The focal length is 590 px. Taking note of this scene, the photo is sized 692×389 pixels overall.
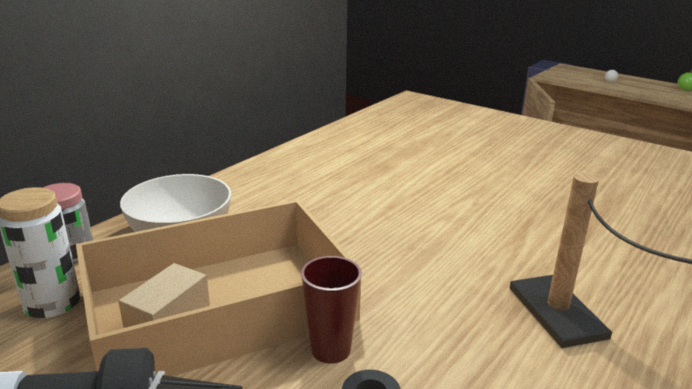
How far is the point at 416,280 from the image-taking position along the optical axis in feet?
2.657

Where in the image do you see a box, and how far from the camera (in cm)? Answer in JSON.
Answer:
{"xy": [165, 296], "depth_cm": 67.2}

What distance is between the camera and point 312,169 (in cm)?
113.8

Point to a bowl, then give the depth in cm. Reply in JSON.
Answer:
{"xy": [174, 201], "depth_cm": 94.8}

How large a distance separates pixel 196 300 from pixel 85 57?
598 millimetres

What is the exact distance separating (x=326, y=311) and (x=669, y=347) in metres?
0.415

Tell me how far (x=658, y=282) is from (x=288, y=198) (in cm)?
58.5

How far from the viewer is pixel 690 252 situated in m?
0.887

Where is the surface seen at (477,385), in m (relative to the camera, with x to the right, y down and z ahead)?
(0.142, 0.206, 0.635)

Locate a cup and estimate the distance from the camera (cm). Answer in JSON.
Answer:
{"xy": [330, 306], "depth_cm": 61.6}

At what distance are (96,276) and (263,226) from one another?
9.01 inches

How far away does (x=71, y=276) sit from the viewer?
2.377 ft

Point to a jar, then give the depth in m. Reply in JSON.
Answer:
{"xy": [38, 252], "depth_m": 0.678}

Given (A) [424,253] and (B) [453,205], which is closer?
(A) [424,253]

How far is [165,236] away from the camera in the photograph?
30.79 inches

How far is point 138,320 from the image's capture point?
25.97 inches

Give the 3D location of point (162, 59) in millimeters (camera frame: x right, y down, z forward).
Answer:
(-375, -275, 1203)

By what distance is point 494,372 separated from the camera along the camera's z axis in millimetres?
654

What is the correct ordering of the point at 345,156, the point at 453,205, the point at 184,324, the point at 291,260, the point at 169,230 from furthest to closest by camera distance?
the point at 345,156 → the point at 453,205 → the point at 291,260 → the point at 169,230 → the point at 184,324

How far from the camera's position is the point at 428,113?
1446 millimetres

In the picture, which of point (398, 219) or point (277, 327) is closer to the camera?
point (277, 327)
